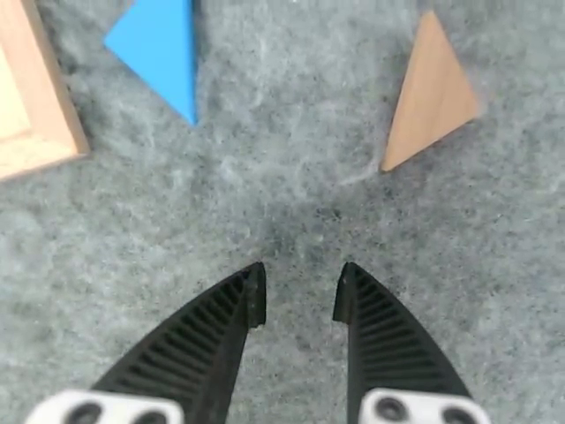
depth to the grey carpet @ 265,194 = 13.2 cm
depth at the blue triangle @ 159,49 = 11.7 cm
the wood-coloured triangle @ 433,92 range from camera = 12.2 cm
dist the spot at pixel 198,132 to the blue triangle @ 159,49 = 2.6 cm
depth at the spot at pixel 375,99 = 13.0 cm
additional distance the spot at pixel 324,102 beyond the spot at pixel 233,344 = 2.8 cm
shallower of the spot at pixel 418,398 and the spot at pixel 257,394 = the spot at pixel 418,398
